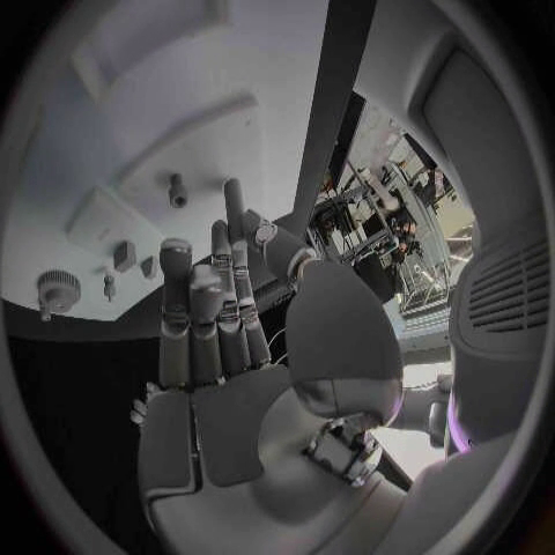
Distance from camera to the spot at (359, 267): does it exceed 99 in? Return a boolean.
False

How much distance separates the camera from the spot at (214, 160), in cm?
Maybe 10.4 cm.

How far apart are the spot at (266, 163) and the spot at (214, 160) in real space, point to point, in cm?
Looks like 5.3 cm.

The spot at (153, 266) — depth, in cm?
Looks like 14.3 cm.

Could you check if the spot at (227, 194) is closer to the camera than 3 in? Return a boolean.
False

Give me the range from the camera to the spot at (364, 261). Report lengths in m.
It's about 1.110 m away.

